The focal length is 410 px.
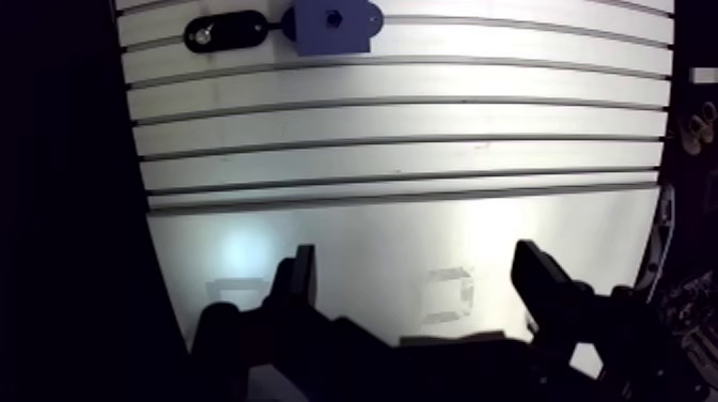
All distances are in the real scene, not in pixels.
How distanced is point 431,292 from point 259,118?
34.5 centimetres

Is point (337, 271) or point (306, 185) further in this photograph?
point (337, 271)

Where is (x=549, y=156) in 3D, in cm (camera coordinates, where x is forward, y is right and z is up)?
(51.6, 28.6, 6.7)

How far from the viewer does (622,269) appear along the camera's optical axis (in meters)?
0.58

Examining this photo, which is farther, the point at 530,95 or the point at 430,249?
the point at 430,249

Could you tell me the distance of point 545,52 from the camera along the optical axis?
1.503 ft

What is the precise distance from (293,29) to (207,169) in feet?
0.69

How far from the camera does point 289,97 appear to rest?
481 millimetres

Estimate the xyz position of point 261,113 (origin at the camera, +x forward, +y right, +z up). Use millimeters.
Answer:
(488, -101, 112)

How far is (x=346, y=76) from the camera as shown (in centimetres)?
47.2

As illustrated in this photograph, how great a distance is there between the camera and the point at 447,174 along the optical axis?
0.53 m

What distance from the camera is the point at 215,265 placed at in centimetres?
55.8

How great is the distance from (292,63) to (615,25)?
0.45 meters

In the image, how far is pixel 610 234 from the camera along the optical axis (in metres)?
0.55

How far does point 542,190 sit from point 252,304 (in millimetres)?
449

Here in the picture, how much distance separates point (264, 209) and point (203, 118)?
0.465 ft

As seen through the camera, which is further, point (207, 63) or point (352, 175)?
point (352, 175)

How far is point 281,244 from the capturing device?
545mm

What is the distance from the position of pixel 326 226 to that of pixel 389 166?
0.372ft

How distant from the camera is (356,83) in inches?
18.75

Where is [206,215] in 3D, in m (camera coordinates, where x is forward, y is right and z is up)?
(0.527, -0.182, -0.014)
